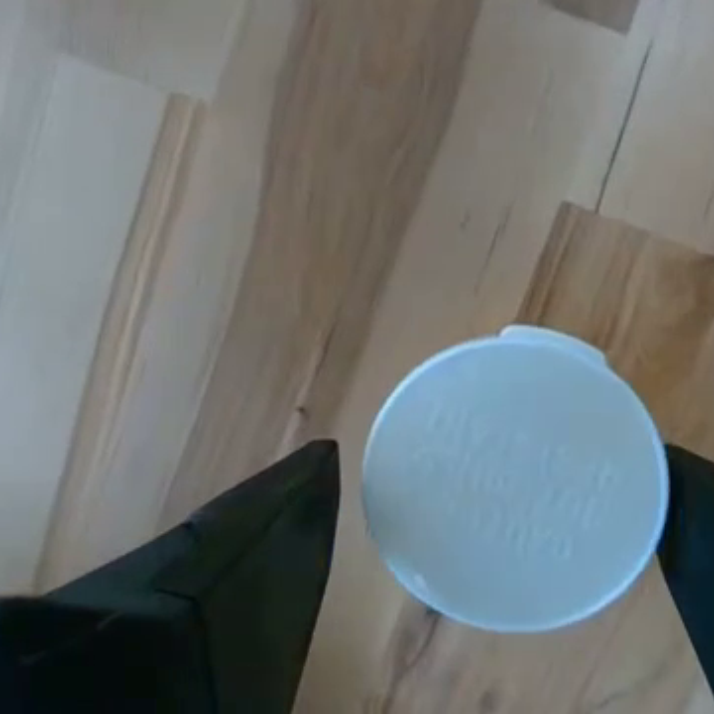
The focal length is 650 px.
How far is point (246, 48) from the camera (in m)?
0.16
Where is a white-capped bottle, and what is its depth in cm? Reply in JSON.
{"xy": [514, 482], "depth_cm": 9.1}
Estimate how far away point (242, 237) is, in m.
0.17
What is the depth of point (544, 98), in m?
0.16
